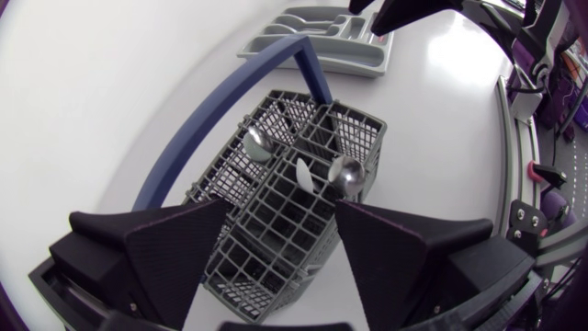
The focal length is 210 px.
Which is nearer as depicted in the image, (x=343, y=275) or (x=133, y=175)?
(x=343, y=275)

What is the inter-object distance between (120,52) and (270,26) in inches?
18.36

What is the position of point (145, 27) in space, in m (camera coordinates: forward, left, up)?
(0.460, 0.439, 0.385)

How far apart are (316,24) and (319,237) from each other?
0.567m

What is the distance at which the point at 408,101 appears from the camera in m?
0.320

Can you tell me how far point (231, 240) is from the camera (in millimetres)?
169

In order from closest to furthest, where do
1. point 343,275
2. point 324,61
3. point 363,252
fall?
point 363,252
point 343,275
point 324,61

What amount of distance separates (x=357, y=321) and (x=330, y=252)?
0.105 meters

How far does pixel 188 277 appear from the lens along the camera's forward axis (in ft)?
0.216

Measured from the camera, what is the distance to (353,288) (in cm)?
20.8

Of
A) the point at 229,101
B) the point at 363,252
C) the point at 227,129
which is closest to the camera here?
the point at 363,252

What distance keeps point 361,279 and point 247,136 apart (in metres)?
0.153

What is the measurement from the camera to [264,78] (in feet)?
1.571

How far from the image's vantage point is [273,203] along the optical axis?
0.585ft

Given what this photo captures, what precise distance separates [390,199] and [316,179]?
14.5cm

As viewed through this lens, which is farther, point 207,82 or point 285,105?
point 207,82

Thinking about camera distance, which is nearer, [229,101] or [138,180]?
[229,101]

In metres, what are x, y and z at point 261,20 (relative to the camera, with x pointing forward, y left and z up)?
(0.719, 0.097, 0.518)

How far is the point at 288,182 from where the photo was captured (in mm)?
182

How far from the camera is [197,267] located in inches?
2.88

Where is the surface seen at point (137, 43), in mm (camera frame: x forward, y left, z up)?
(462, 459, 329)

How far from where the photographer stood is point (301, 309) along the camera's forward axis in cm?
21.2

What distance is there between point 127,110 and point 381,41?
756mm
